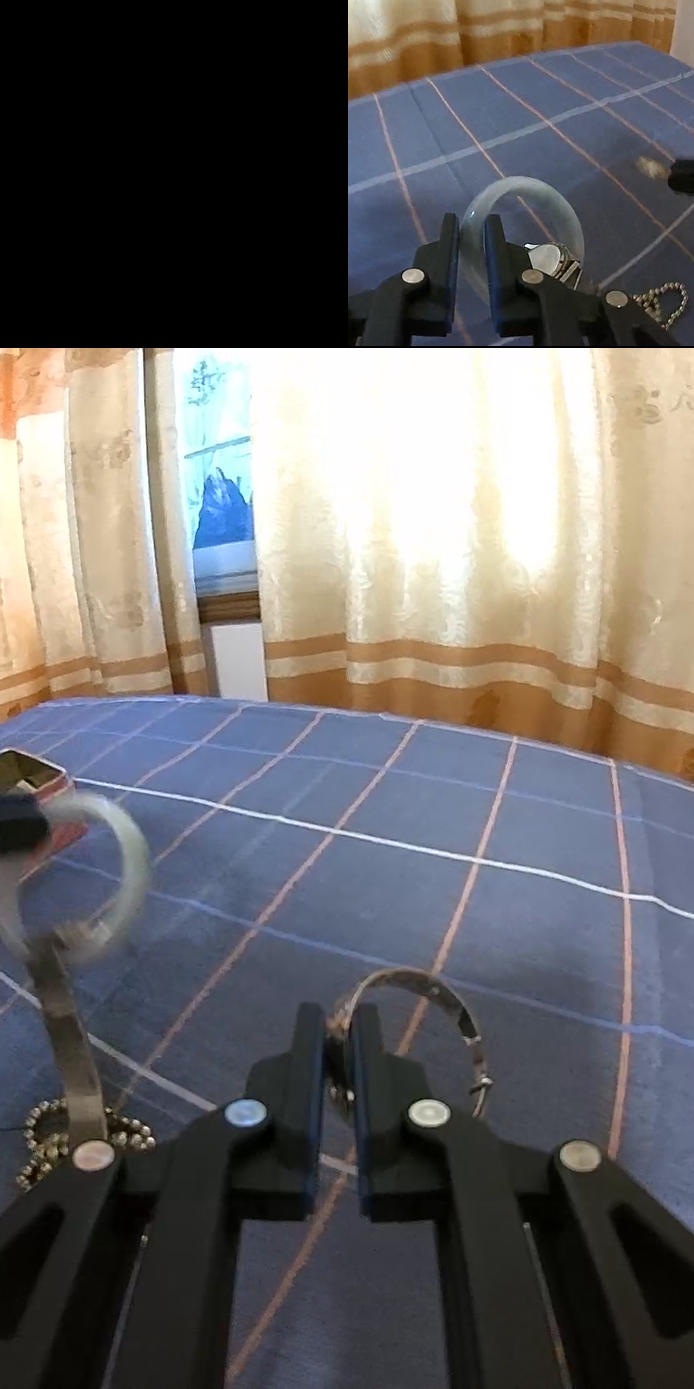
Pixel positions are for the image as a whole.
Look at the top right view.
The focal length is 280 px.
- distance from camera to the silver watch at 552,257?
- It's roughly 14.4 cm from the lens.
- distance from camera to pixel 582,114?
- It's roughly 34.8 cm from the lens.
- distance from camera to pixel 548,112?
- It's roughly 34.9 cm from the lens.
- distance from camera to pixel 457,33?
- It's roughly 68.4 cm from the lens.
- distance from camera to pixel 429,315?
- It's roughly 6.8 cm from the lens.
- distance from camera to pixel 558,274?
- It's roughly 13.7 cm from the lens.
